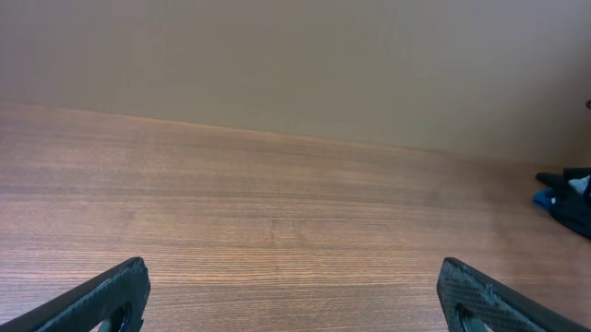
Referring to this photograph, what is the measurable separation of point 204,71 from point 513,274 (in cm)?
57.1

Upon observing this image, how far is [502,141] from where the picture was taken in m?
0.732

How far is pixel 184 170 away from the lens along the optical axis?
441 millimetres

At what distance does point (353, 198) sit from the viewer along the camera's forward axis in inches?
18.49

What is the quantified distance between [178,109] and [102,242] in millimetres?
329

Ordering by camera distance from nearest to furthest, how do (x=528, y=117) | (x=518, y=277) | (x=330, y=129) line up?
1. (x=518, y=277)
2. (x=330, y=129)
3. (x=528, y=117)

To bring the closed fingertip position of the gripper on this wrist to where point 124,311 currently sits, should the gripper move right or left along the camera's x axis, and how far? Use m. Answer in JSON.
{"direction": "left", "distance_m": 0.047}

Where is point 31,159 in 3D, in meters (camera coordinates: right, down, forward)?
(-0.350, -0.010, 0.393)

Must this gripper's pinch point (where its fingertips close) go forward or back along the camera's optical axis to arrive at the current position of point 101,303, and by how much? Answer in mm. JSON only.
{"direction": "back", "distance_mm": 23}

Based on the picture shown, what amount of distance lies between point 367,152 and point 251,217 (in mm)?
342

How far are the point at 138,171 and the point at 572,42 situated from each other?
2.810 feet

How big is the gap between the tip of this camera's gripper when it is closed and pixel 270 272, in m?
0.231

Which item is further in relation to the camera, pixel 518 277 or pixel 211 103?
pixel 211 103

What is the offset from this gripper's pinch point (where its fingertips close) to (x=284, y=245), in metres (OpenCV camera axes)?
(-0.012, 0.059, 0.256)

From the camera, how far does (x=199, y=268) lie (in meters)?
0.299

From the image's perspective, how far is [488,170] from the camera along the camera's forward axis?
691mm

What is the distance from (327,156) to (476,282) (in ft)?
1.655

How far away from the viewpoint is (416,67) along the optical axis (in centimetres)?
59.6

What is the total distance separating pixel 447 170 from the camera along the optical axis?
0.640m

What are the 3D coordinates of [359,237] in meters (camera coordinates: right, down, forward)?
(0.083, 0.092, 0.390)

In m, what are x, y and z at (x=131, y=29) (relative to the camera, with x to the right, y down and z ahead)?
(-0.271, -0.225, 0.488)

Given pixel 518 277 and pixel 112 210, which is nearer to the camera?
pixel 112 210

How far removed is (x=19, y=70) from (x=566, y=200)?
1001 millimetres

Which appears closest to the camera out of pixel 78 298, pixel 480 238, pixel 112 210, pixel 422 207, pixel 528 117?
pixel 78 298

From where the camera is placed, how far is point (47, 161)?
1.290 feet

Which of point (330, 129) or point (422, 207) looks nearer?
point (422, 207)

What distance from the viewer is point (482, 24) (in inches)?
22.36
